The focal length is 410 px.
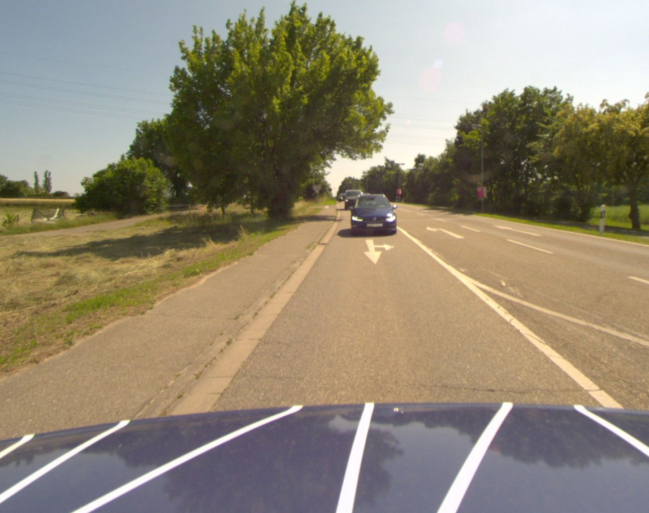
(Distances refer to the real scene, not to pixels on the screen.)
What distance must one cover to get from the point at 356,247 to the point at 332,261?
2.55m

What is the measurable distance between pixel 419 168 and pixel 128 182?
50.8 metres

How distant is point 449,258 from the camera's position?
10260 millimetres

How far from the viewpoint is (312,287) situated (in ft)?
25.6

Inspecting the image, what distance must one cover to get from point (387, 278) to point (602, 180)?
19115mm

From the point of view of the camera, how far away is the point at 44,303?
26.3 ft

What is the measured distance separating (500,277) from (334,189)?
200ft

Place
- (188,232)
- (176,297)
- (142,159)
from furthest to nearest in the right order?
(142,159) > (188,232) > (176,297)

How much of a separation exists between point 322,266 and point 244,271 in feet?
6.01

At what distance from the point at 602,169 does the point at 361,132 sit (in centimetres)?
1417

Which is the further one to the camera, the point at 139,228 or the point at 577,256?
the point at 139,228

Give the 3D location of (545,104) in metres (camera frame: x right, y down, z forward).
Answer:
(17.38, -11.77, 28.96)

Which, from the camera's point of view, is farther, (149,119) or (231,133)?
(149,119)

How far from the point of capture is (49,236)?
3053 cm

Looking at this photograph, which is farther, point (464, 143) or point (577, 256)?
point (464, 143)

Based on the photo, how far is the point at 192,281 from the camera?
8.26 m

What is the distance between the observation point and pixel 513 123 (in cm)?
2993

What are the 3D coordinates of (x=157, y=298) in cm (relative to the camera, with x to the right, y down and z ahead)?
(-260, 62, 700)

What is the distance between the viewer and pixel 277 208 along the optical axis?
27.3 meters

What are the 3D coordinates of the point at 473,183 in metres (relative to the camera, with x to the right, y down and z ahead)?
(15.94, -7.76, 41.31)

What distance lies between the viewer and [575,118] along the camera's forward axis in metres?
20.6

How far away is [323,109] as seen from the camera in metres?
20.7

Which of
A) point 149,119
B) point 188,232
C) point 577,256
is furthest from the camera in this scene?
point 149,119
